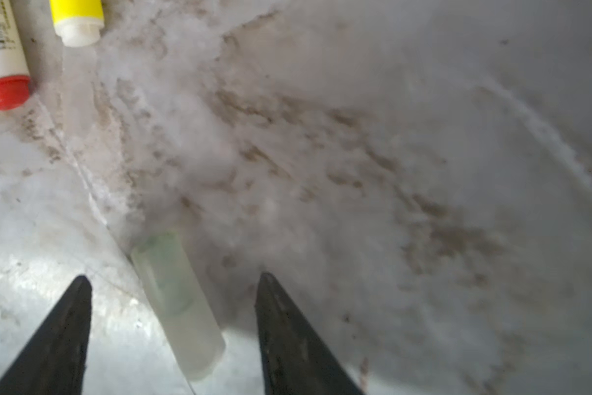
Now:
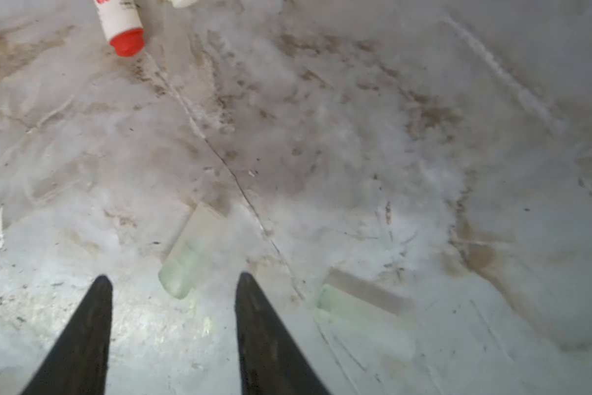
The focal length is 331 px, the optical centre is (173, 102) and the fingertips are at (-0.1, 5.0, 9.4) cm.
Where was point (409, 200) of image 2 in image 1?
[400, 363]
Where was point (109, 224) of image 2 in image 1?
out of view
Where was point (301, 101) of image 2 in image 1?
[240, 190]
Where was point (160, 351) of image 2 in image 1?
out of view
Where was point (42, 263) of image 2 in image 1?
out of view
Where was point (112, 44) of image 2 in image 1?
out of view
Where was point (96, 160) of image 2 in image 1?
out of view
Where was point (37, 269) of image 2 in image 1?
out of view
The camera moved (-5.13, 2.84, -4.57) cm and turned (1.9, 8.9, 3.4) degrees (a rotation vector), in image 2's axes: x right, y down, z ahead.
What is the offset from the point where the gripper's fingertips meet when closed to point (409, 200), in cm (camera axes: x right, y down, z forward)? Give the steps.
In image 1: (400, 363)
Lens distortion: small
Corrected for the turn = (400, 363) rotated by (-1.9, -8.9, -3.4) degrees = (349, 345)
Disparity in y = 345 − 200 = 145 px
Pixels from centre = 345 − 102 = 243 px
Depth = (focal length × move down − pixels from centre × move ahead) / disparity = (331 × 2.84 − 243 × (-4.57)) / 145 = (940.04 − (-1110.51)) / 145 = 2050.55 / 145 = 14.1 cm
Right of the camera ≈ 10.1 cm
Down from the camera ≈ 3.9 cm
Offset = (right, down, depth) − fingertips = (10.1, 3.9, 14.1) − (-0.1, 5.0, 9.4) = (10.2, -1.1, 4.7) cm
Between the fingers? no
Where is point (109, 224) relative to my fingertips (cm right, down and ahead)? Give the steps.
In image 1: out of view, so can't triangulate
Depth ≈ 15.3 cm
Right of the camera ≈ -3.0 cm
Down from the camera ≈ 5.3 cm
Offset = (right, down, depth) − fingertips = (-3.0, 5.3, 15.3) − (-0.1, 5.0, 9.4) = (-2.9, 0.3, 5.9) cm
Between the fingers? no
